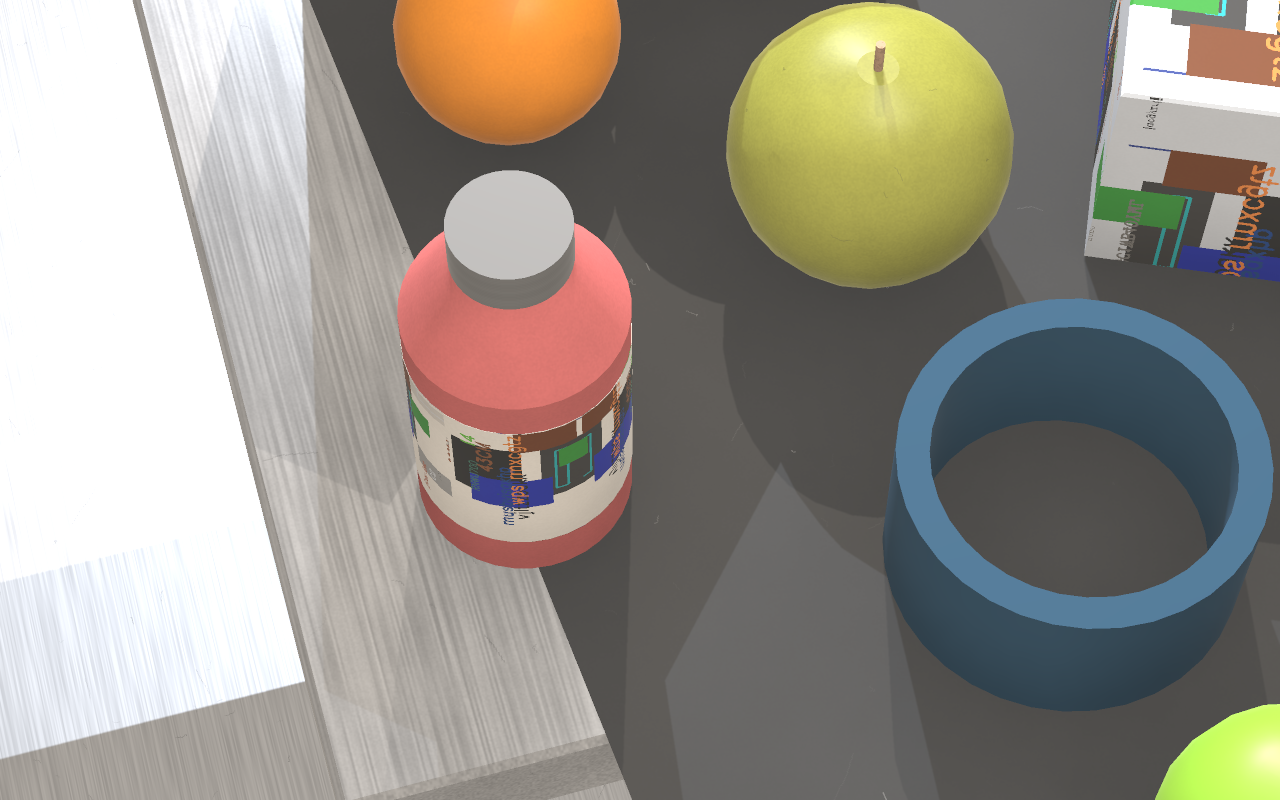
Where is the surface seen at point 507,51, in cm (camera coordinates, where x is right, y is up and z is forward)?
(-3.5, 9.2, 82.6)

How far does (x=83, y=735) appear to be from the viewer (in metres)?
1.600

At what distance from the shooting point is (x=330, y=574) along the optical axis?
805 millimetres

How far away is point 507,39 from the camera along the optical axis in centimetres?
82.5

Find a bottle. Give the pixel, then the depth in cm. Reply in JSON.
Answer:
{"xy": [518, 375], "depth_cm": 72.9}

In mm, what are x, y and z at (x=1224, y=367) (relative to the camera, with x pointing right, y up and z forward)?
(146, 8, 780)

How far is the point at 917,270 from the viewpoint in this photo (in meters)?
0.815

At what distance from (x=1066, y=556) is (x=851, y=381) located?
75 mm

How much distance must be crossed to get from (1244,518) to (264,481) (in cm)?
25.3

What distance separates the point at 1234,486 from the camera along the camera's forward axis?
2.526ft

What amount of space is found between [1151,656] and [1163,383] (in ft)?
0.241

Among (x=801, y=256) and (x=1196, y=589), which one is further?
(x=801, y=256)

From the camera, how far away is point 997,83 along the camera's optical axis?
0.818 m

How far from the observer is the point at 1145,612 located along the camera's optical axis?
2.447 feet

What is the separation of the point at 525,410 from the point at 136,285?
1.035 meters

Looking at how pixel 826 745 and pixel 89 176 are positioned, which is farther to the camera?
pixel 89 176

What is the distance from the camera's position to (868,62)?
799mm

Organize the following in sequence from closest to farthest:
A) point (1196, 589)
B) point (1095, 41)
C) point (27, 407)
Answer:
point (1196, 589) < point (1095, 41) < point (27, 407)
